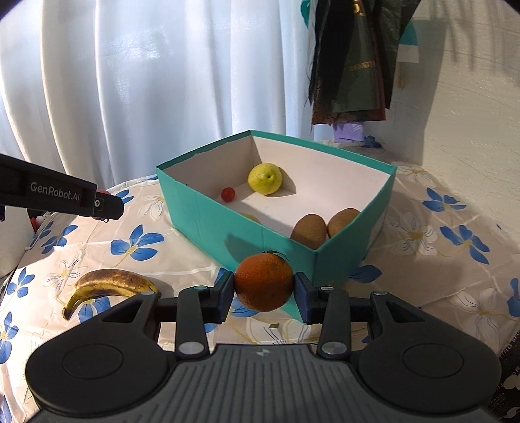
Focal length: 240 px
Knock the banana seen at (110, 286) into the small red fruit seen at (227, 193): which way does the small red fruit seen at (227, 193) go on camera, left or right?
Right.
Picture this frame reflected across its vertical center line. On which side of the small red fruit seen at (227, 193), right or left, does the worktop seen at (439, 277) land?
Left.
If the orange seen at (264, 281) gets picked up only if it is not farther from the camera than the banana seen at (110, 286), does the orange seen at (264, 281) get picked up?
Yes.
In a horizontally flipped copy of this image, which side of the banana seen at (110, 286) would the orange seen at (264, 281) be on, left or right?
Left.
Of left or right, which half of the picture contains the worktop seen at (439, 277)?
Right.
